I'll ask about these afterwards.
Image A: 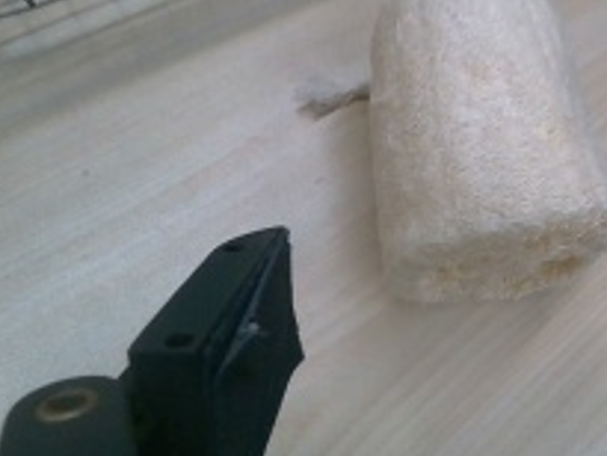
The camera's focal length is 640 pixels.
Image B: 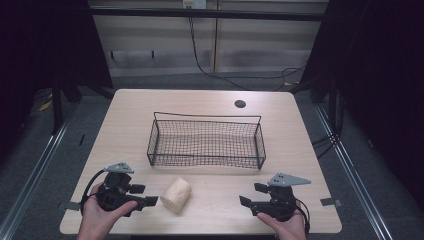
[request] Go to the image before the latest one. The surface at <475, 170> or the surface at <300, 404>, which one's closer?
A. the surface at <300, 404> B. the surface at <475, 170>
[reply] B. the surface at <475, 170>
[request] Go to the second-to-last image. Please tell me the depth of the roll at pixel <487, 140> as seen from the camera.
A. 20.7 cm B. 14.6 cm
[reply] B. 14.6 cm
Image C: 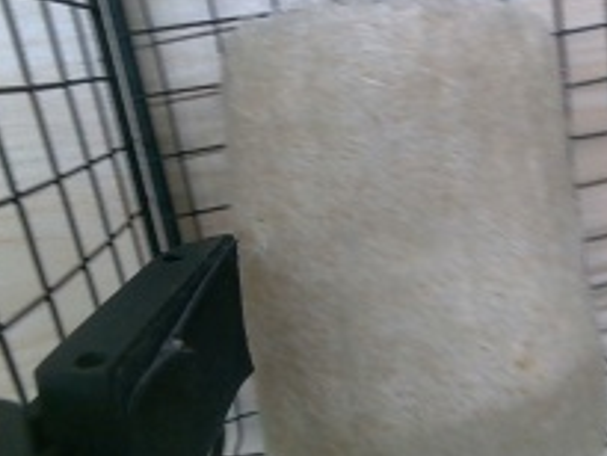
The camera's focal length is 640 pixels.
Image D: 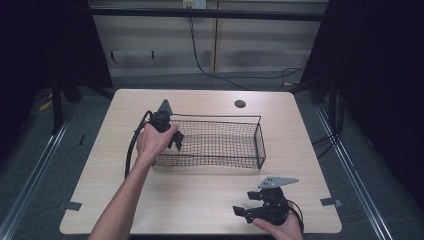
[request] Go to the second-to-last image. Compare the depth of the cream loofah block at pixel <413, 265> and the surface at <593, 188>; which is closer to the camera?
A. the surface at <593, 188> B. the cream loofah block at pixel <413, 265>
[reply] B. the cream loofah block at pixel <413, 265>
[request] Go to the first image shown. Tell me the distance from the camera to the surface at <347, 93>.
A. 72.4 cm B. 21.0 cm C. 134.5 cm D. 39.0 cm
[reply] B. 21.0 cm
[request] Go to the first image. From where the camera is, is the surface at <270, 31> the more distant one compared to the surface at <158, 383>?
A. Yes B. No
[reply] A. Yes
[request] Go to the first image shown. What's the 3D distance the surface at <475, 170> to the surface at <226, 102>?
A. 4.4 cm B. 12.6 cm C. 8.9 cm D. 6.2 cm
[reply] C. 8.9 cm
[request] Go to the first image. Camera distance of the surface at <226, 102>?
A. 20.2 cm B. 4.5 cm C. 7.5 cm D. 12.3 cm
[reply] A. 20.2 cm
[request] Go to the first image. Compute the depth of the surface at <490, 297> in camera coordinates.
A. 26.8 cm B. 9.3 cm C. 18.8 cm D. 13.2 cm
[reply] C. 18.8 cm
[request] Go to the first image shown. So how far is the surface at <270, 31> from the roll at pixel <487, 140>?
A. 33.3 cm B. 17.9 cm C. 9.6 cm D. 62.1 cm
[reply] C. 9.6 cm
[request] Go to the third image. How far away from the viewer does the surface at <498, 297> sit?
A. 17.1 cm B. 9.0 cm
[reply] B. 9.0 cm
